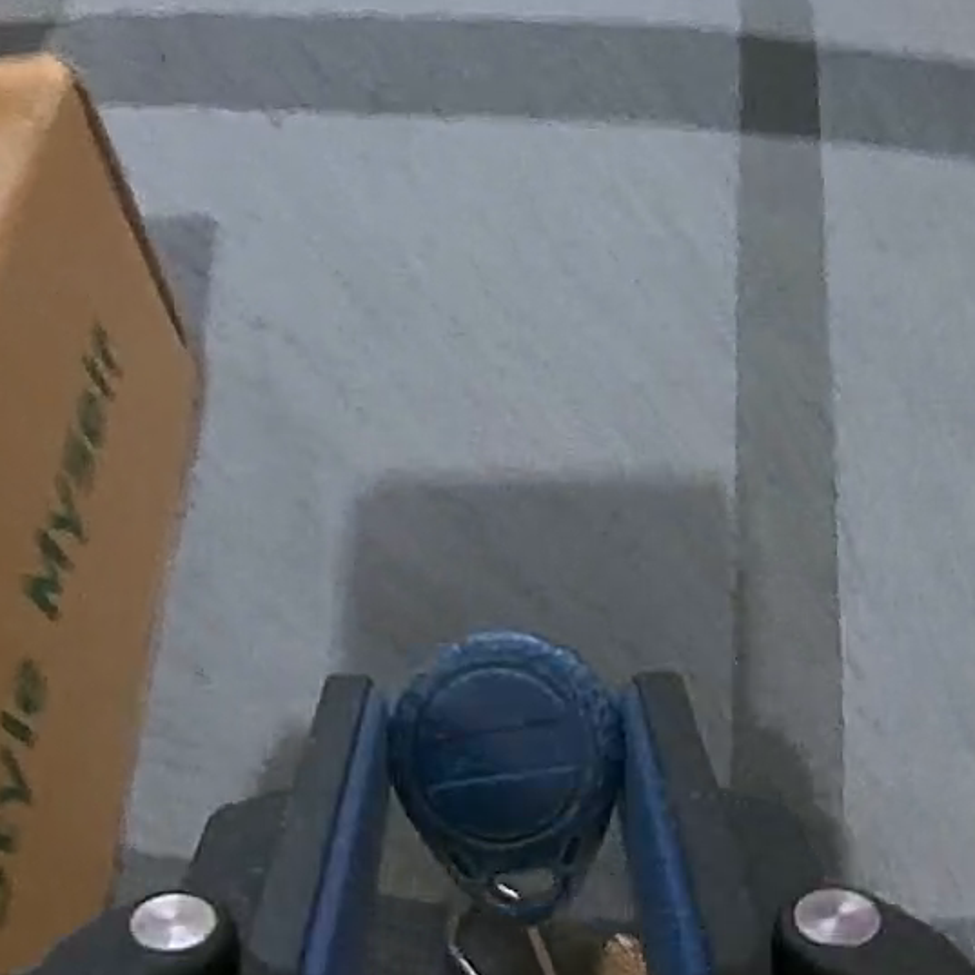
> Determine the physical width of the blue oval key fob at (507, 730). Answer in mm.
Maybe 28 millimeters.
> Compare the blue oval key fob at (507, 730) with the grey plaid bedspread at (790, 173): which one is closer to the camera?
That would be the blue oval key fob.
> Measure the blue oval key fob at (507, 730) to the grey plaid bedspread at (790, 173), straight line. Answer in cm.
It's about 27.3 centimeters.
